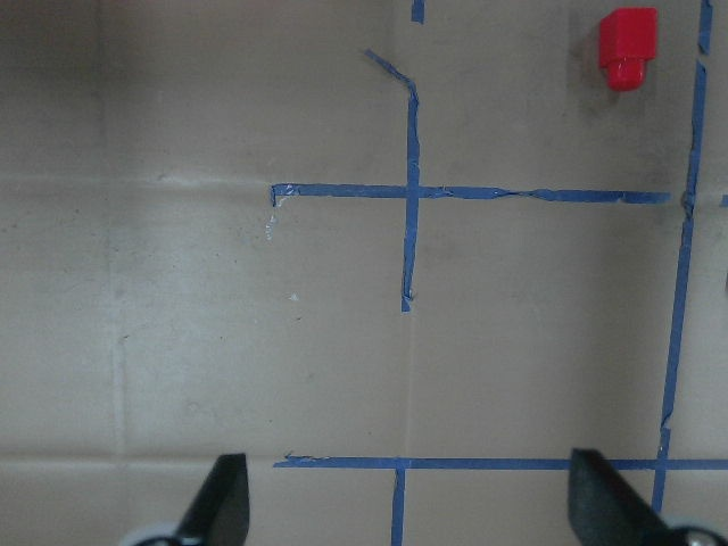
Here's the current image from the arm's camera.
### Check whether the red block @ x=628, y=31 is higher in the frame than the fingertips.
yes

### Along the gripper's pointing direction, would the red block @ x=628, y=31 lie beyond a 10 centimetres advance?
yes

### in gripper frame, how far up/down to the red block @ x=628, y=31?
up 21.3 centimetres

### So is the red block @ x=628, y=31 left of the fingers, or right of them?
right

